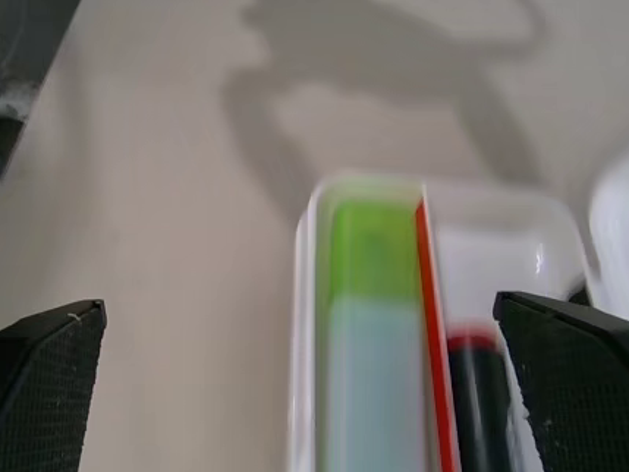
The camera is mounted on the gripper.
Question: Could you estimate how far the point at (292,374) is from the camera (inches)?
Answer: 6.8 inches

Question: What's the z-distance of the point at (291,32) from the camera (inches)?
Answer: 9.6 inches

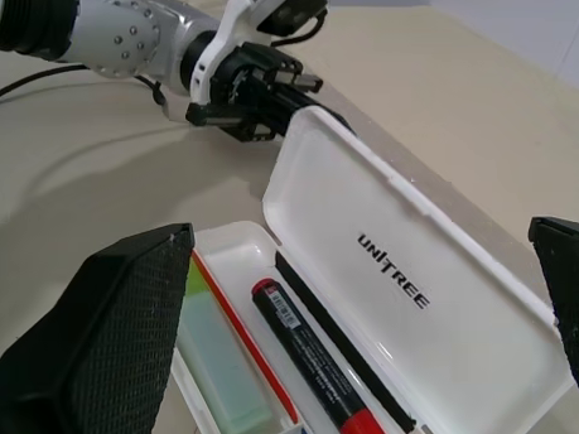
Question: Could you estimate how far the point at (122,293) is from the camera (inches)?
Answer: 2.8 inches

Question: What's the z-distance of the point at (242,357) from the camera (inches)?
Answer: 10.5 inches

